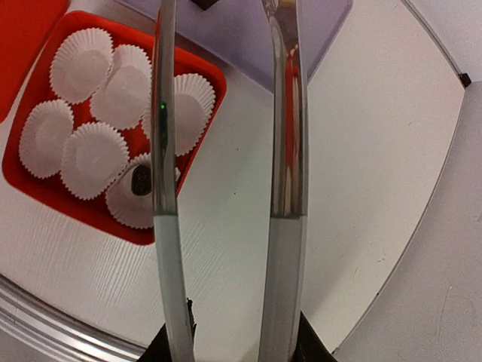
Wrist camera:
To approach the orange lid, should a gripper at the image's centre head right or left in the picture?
left
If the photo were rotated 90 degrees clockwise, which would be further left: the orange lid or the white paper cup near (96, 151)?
the white paper cup
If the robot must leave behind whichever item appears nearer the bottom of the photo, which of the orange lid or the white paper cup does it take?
the orange lid
